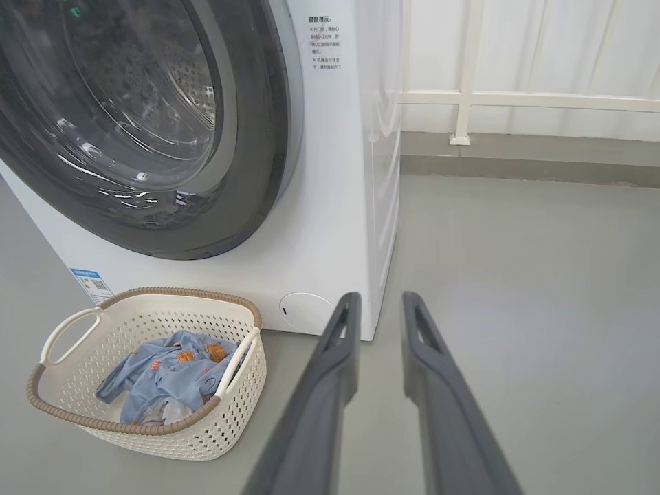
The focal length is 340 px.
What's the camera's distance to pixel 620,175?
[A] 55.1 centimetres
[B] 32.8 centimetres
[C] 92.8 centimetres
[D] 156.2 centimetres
C
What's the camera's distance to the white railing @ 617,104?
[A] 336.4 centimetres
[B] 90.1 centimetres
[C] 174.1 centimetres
B
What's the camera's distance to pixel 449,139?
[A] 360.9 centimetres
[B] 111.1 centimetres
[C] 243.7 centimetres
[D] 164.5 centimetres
B
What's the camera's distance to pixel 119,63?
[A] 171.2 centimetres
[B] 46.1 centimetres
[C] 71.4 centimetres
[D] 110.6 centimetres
B
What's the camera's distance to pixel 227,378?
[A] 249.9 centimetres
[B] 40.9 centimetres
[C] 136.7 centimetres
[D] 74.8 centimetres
B
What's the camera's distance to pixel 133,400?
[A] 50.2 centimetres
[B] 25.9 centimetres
A
